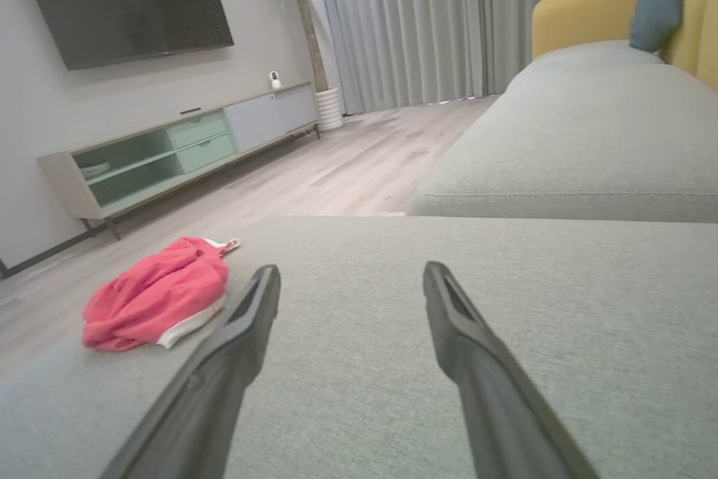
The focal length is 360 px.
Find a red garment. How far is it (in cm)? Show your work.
Pixel: (162, 293)
Edges: (89, 347), (222, 259)
Size in pixels = √((222 − 89)² + (347 − 259)²) = 159 px
Actual size ≈ 15.0 cm
Depth = focal length × actual size ÷ size in pixels = 360 × 15.0 ÷ 159 = 34.0 cm
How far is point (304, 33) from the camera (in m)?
3.417
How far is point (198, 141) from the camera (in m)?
2.248
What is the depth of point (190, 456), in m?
0.059
